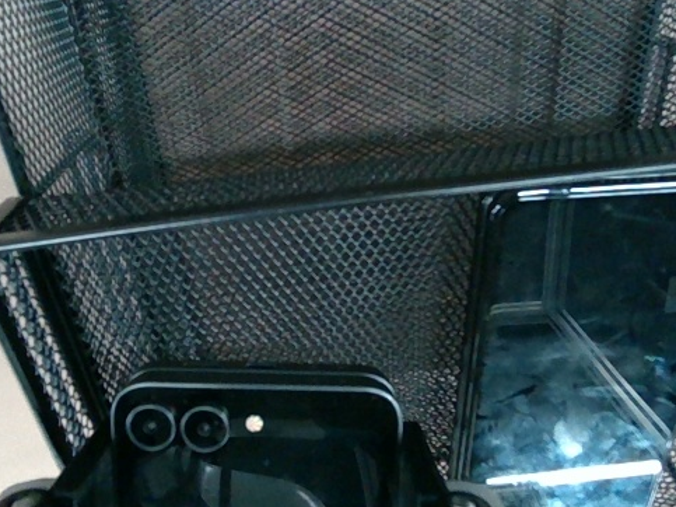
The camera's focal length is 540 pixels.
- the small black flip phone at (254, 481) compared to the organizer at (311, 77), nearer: the small black flip phone
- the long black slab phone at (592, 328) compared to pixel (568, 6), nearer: the long black slab phone at (592, 328)
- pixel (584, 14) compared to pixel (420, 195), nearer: pixel (420, 195)
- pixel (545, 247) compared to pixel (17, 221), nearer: pixel (17, 221)
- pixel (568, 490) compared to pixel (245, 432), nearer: pixel (245, 432)
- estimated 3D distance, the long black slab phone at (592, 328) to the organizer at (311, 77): 6 inches
